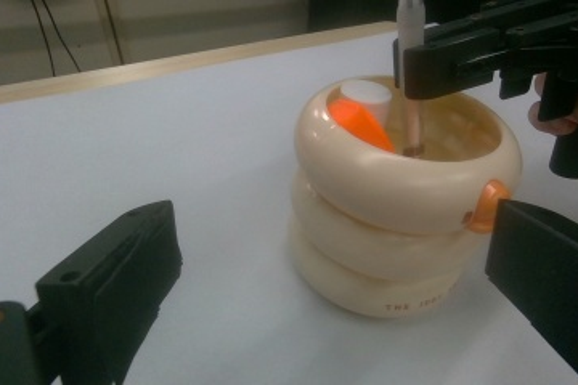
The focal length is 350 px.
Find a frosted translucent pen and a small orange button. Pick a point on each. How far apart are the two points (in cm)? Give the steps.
Frosted translucent pen: pixel (410, 16), depth ≈ 14.7 cm
Small orange button: pixel (482, 215), depth ≈ 13.0 cm
Gap in the image plane ≈ 8.6 cm
Depth gap = 14.7 - 13.0 = 1.7 cm
Straight-line distance = sqrt(gap in the image plane^2 + depth gap^2) = sqrt(8.6^2 + 1.7^2) = 8.8 cm
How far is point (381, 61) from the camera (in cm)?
46.9
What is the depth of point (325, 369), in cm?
16.7
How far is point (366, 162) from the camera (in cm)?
13.4
